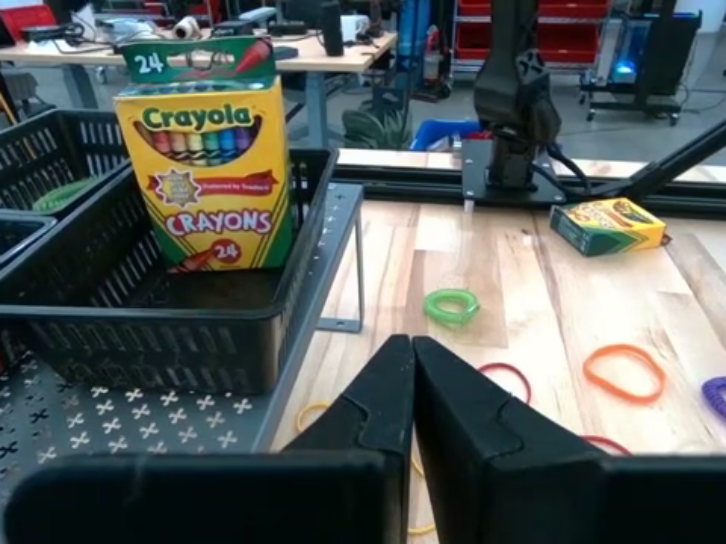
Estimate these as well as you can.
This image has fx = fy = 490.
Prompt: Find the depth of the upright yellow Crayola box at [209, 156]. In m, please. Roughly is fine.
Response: ~0.23 m

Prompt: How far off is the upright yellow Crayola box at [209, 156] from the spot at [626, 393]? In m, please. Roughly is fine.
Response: ~0.34 m

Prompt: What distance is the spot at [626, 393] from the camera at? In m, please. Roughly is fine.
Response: ~0.37 m

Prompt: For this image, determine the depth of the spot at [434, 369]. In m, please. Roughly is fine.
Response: ~0.09 m

